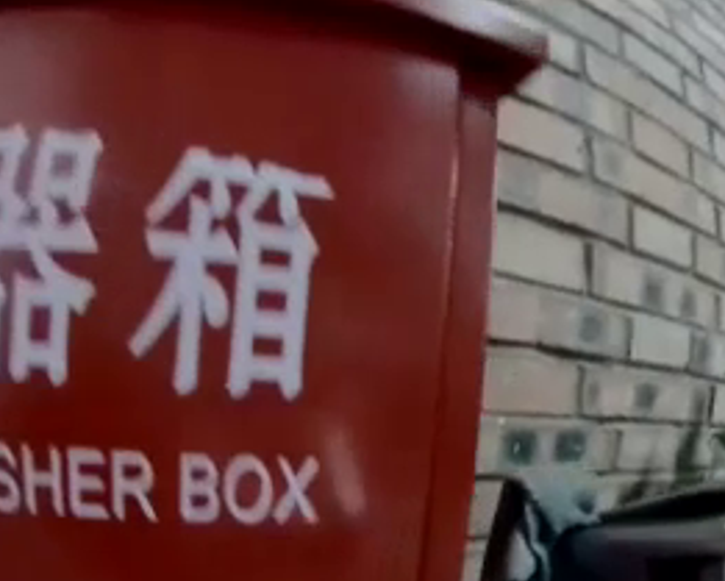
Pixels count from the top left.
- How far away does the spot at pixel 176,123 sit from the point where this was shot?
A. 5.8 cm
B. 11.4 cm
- B
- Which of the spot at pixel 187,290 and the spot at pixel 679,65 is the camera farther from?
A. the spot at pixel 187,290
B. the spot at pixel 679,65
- B
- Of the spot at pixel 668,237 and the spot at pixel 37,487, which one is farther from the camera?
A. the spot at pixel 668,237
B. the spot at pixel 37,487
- A
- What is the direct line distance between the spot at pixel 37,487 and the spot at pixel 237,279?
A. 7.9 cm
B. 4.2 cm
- A
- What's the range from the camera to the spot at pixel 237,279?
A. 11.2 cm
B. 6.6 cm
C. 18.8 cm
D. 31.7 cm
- A
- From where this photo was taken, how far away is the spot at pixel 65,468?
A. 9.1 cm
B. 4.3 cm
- A
